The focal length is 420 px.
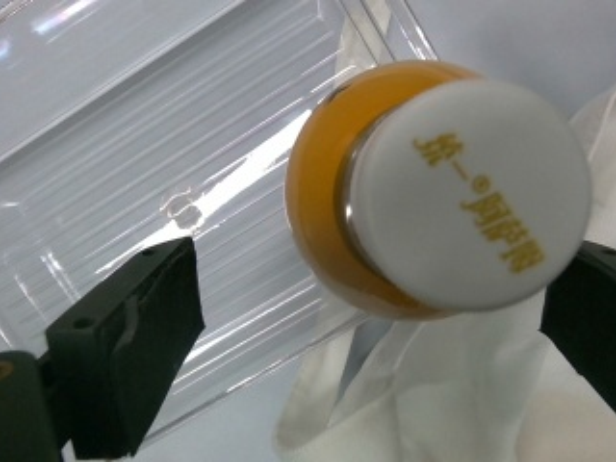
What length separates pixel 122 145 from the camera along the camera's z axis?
8.96 inches

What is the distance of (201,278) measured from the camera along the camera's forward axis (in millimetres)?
232

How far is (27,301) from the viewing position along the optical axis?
243mm

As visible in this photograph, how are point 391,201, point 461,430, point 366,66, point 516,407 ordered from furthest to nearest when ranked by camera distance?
point 366,66, point 461,430, point 516,407, point 391,201

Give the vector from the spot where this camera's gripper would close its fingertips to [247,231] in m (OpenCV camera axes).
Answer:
(-0.048, -0.007, 0.114)

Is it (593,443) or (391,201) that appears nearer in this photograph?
(391,201)

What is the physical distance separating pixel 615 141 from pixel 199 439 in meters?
0.255

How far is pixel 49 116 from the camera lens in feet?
0.753

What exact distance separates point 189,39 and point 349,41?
0.272 ft

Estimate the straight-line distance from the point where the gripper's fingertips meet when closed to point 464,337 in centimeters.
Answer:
8.9

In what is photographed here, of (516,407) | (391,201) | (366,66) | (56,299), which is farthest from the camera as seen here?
(56,299)

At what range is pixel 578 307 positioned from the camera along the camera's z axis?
8.2 centimetres

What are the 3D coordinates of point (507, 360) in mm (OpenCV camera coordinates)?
(78, 51, 159)

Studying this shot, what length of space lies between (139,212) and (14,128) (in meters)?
0.081

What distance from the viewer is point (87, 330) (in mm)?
63

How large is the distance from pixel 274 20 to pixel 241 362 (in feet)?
0.605

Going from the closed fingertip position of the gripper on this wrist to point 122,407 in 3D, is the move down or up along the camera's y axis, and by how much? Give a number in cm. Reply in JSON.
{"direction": "down", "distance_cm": 2.0}

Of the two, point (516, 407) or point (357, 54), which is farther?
point (357, 54)

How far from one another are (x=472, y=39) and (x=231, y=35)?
0.407ft

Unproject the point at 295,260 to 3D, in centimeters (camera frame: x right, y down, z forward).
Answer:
(-0.6, 1.6, 22.7)

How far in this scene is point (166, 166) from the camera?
227 millimetres

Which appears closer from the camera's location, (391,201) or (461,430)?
(391,201)

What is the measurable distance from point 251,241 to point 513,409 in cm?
14.5

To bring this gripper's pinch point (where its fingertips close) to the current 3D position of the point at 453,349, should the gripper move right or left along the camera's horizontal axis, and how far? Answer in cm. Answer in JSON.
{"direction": "right", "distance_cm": 4.8}

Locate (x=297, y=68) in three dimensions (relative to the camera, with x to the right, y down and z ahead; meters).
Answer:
(-0.005, -0.084, 0.216)

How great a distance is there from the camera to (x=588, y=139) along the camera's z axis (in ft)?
0.468

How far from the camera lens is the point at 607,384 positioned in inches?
3.00
